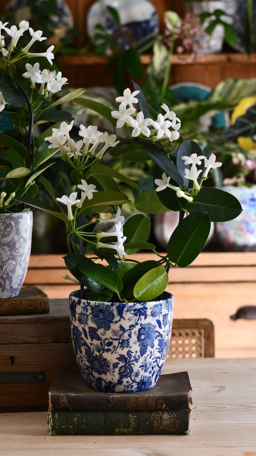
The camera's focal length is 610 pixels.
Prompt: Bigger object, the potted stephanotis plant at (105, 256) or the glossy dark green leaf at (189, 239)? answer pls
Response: The potted stephanotis plant

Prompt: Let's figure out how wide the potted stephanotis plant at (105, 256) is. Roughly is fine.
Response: 27 centimeters

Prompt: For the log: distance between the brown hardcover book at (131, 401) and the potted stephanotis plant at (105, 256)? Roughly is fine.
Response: 21 centimeters

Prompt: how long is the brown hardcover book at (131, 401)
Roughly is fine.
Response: 20 centimeters

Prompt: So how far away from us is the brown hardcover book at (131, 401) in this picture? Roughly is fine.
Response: 85 centimeters

